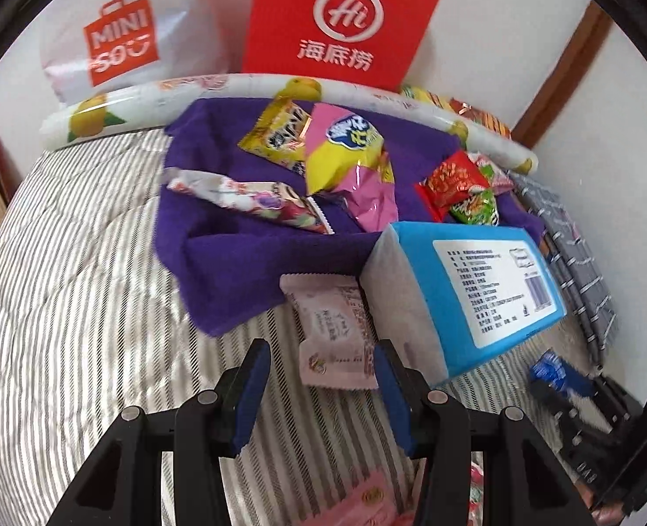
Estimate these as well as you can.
Can you tell me whether the pale pink snack packet at pixel (333,337) or the fruit-print roll at pixel (151,104) is closer to the camera? I'd say the pale pink snack packet.
What distance separates the pink-yellow bag at pixel (353,157) from the long white-pink packet at pixel (248,196)? It's about 0.076 metres.
What's the distance to the yellow packet at pixel (279,135) from the camera position? I'd estimate 0.207 metres.
How far away from the viewer does the pink-yellow bag at pixel (353,157) sit? It's 0.173 metres away.
Is it the long white-pink packet at pixel (248,196) or the blue tissue pack at pixel (471,293) that's closer to the camera? The blue tissue pack is in front.
Need the farther of the spot at pixel (172,81) and the purple towel at pixel (239,245) from the camera. It would be the spot at pixel (172,81).
From the camera, how far is the spot at pixel (302,207)? Its depth is about 0.175 metres.
